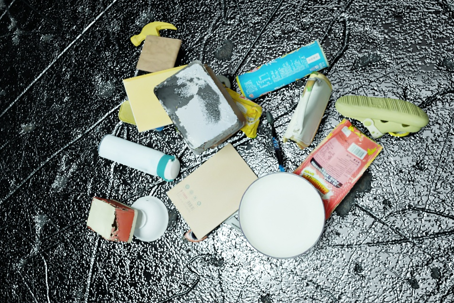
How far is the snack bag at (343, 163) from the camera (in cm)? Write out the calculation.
Edges: (382, 147), (325, 218)
Physical span across the line of sight: about 20.5 cm
Span in pixels = sqrt((382 - 325)^2 + (218 - 147)^2) = 91 px
Focal length: about 440 px
Distance = focal length * physical span / span in pixels = 440 * 20.5 / 91 = 99.1 cm
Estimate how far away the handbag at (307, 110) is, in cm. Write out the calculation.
Edges: (324, 75), (296, 143)
Physical span across the line of sight: about 16.2 cm
Span in pixels = sqrt((324 - 296)^2 + (143 - 75)^2) = 74 px
Distance = focal length * physical span / span in pixels = 440 * 16.2 / 74 = 96.3 cm
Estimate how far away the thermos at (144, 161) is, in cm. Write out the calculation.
Edges: (100, 142), (179, 171)
Physical span across the line of sight: about 22.3 cm
Span in pixels = sqrt((179 - 100)^2 + (171 - 142)^2) = 84 px
Distance = focal length * physical span / span in pixels = 440 * 22.3 / 84 = 116.8 cm
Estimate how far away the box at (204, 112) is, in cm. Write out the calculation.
Edges: (176, 72), (223, 142)
Physical span across the line of sight: about 19.9 cm
Span in pixels = sqrt((223 - 176)^2 + (142 - 72)^2) = 84 px
Distance = focal length * physical span / span in pixels = 440 * 19.9 / 84 = 104.2 cm
